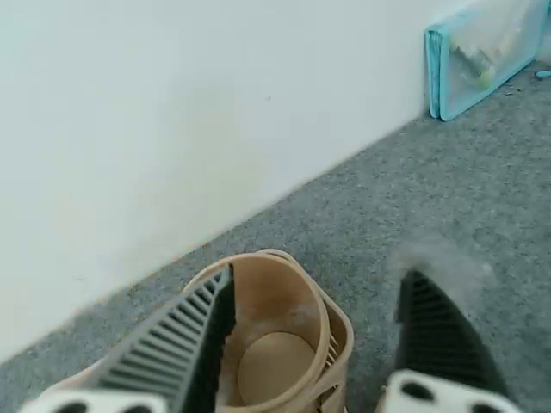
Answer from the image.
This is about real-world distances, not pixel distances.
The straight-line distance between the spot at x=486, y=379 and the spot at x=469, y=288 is 25.5 cm.
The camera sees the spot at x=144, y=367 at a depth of 8.3 cm.
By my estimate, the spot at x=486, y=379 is 7.7 cm from the camera.
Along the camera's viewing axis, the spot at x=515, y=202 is 34.6 cm out.
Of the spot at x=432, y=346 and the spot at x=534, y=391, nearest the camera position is the spot at x=432, y=346.
